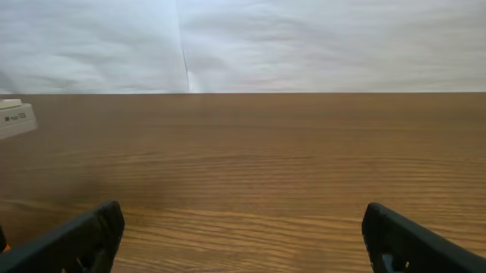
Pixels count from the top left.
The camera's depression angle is 33°.
